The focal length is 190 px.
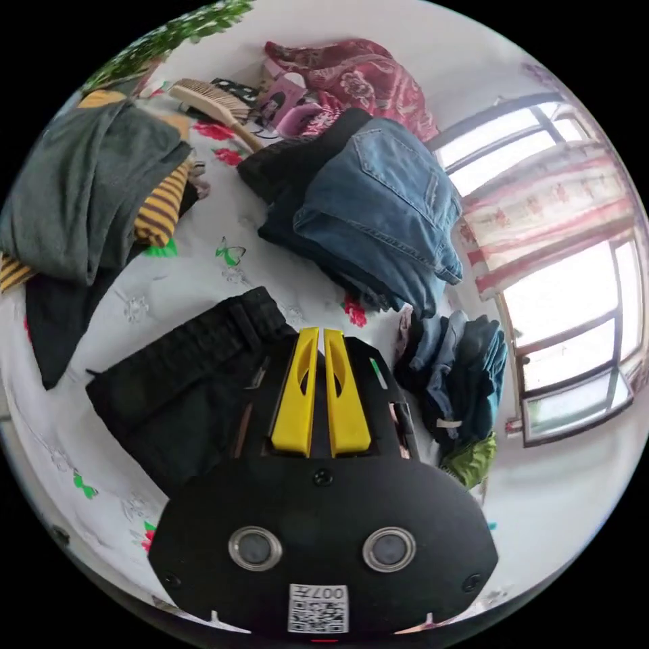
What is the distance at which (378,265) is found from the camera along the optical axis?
314mm

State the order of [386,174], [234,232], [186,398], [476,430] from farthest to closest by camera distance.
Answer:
[476,430]
[234,232]
[386,174]
[186,398]

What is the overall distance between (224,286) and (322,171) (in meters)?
0.236

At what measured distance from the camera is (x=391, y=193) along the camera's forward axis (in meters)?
0.228

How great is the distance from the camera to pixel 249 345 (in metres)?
0.219

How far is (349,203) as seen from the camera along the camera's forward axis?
230mm

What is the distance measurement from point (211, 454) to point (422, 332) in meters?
0.549

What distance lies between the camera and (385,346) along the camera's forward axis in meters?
0.537

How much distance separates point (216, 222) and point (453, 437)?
951 millimetres

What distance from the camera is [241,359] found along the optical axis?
0.217 m

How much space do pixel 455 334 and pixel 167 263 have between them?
0.682m

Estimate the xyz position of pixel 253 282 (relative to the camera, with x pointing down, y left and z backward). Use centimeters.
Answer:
(-8.5, 13.1, -31.9)

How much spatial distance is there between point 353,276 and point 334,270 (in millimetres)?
45

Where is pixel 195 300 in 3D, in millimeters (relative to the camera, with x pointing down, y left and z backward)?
(-44, 197, -243)

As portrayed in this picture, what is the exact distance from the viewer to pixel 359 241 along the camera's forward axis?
280mm

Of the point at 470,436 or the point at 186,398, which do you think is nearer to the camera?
the point at 186,398

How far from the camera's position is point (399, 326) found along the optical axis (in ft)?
2.080

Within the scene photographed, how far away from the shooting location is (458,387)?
1.386ft

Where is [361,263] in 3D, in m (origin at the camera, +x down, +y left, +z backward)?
(-0.118, -0.060, -0.322)

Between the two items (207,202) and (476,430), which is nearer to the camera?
(207,202)

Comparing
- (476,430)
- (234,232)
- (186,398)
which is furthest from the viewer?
(476,430)

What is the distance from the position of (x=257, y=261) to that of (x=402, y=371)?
0.463m
